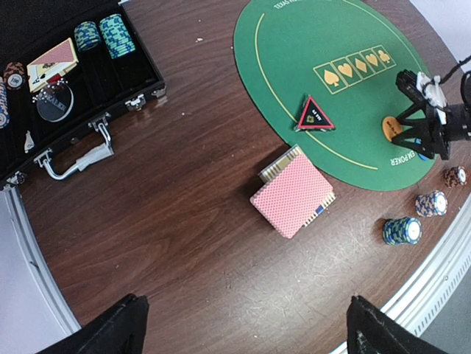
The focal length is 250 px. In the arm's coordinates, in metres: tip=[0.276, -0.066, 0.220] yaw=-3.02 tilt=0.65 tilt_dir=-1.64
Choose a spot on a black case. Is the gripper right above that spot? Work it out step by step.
Black case: pixel (110, 88)
Going straight down, the gripper lands at: (219, 262)
Offset right in the image ≈ -0.166 m
Offset up in the image ≈ 0.231 m
Image right, in the arm's axes = (cos(yaw), sin(yaw)) = (cos(-3.02), sin(-3.02)) = (-0.993, -0.121)
Image up, in the arm's axes = (-sin(yaw), cos(yaw)) = (0.121, -0.993)
Move = offset right · image right + offset up · image up = -0.166 · (-0.993, -0.121) + 0.231 · (0.121, -0.993) = (0.193, -0.209) m
New position = tip + move = (0.276, -0.066) + (0.193, -0.209) = (0.469, -0.275) m
Distance to move = √(0.193² + (-0.209)²) = 0.284 m
Lined up (within 0.02 m)? 0.284 ≥ 0.02, so no
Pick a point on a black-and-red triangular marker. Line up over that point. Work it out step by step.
Black-and-red triangular marker: pixel (314, 119)
Going straight down, the gripper lands at: (219, 262)
Offset right in the image ≈ 0.133 m
Offset up in the image ≈ 0.199 m
Image right, in the arm's axes = (cos(yaw), sin(yaw)) = (cos(-3.02), sin(-3.02)) = (-0.993, -0.121)
Image up, in the arm's axes = (-sin(yaw), cos(yaw)) = (0.121, -0.993)
Move = offset right · image right + offset up · image up = 0.133 · (-0.993, -0.121) + 0.199 · (0.121, -0.993) = (-0.108, -0.214) m
New position = tip + move = (0.276, -0.066) + (-0.108, -0.214) = (0.168, -0.280) m
Distance to move = √((-0.108)² + (-0.214)²) = 0.240 m
Lined up already (within 0.02 m)? 0.240 ≥ 0.02, so no
